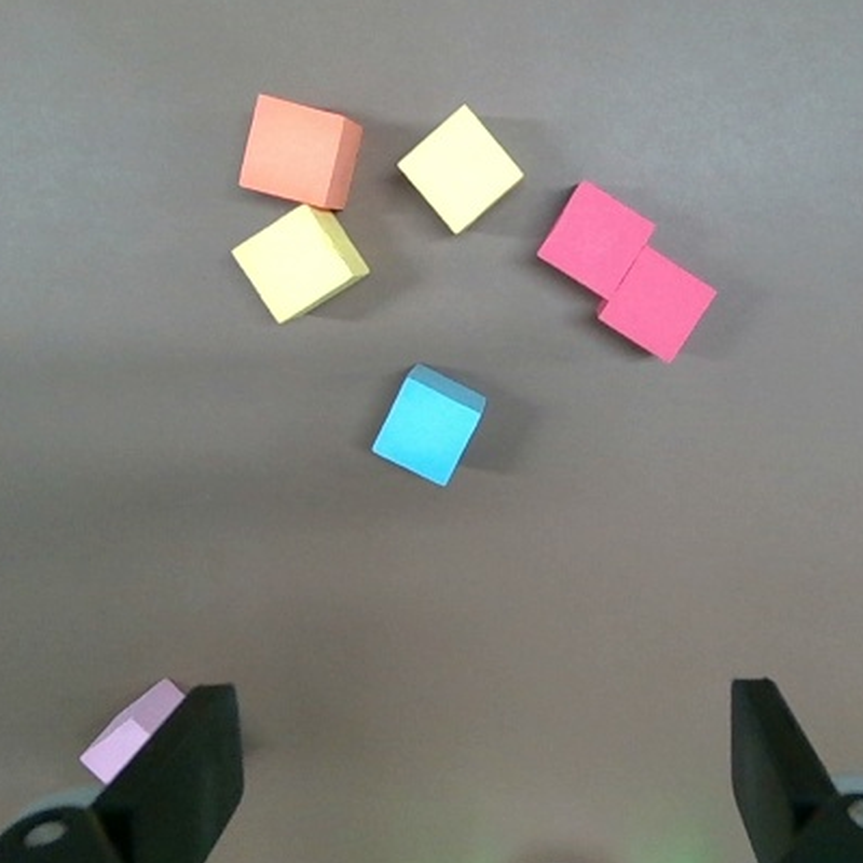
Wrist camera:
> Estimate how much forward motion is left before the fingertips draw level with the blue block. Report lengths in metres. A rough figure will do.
Looks like 0.43 m.
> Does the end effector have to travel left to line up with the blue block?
Yes.
